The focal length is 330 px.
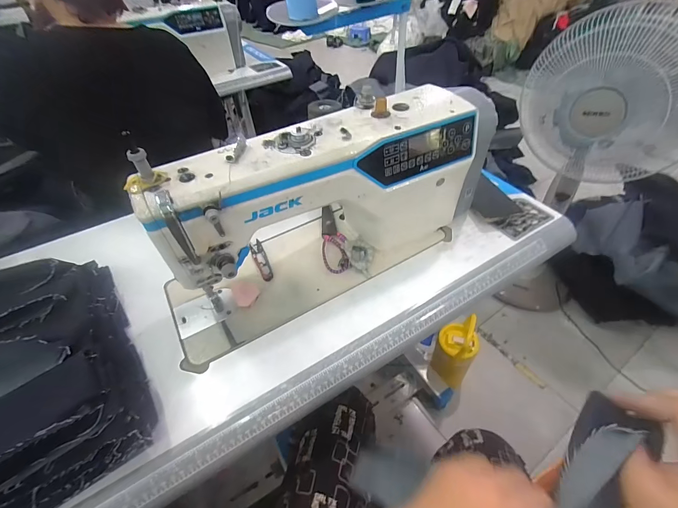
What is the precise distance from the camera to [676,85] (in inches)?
26.79

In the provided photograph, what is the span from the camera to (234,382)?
0.417 metres

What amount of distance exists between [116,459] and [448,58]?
1.399 metres

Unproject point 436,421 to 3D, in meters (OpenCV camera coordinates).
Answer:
(0.293, 0.508, 0.987)

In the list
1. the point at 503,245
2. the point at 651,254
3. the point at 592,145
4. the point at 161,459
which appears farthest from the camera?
the point at 651,254

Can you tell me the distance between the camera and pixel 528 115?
0.938 m

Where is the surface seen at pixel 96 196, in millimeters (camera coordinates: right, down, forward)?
(-628, -150, 843)

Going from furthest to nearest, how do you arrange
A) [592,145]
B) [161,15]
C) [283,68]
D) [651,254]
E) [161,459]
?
[283,68] → [161,15] → [651,254] → [592,145] → [161,459]

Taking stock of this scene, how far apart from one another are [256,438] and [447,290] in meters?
0.334

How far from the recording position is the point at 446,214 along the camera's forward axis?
0.578 m

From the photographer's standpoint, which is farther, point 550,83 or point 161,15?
point 161,15

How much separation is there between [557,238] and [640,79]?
46.4cm

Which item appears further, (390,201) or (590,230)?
(590,230)

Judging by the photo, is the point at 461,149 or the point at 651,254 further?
the point at 651,254

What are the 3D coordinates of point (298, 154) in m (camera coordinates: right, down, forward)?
(-0.047, -0.117, 0.382)

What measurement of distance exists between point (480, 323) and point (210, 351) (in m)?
1.045

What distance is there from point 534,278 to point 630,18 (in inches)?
31.90

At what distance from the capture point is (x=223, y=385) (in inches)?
16.39

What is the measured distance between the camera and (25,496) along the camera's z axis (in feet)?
1.006

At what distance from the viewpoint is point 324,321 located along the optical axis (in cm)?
48.3

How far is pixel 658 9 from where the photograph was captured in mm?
654

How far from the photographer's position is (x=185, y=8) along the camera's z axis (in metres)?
1.110

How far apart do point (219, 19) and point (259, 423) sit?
1.328 meters
